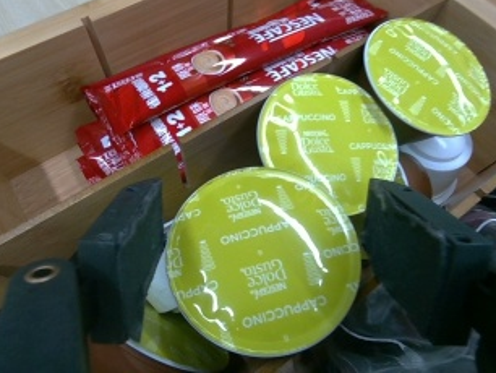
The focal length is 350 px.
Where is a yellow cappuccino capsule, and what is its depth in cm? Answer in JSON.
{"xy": [263, 247], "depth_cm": 9.5}
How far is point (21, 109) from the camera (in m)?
0.152
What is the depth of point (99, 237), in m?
0.067
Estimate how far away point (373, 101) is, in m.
0.131
